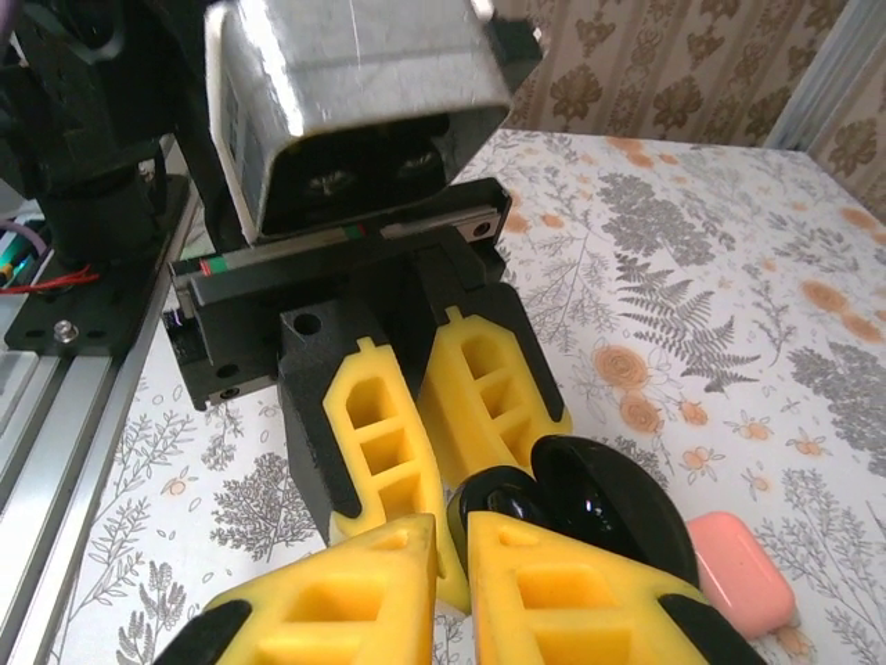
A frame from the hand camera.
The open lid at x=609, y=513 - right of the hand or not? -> Yes
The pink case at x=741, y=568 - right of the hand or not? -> Yes
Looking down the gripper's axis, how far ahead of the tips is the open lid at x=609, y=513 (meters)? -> Measured along the approach axis, the fingertips are short of the open lid at x=609, y=513 by 0.006 m.
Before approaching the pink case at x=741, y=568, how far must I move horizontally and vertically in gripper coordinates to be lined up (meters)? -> To center the pink case at x=741, y=568 on the tool axis, the gripper moves 0.151 m right and 0.154 m down.
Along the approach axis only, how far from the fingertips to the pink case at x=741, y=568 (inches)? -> For the fingertips to be even with the pink case at x=741, y=568, the arm must advance 5.0 in.
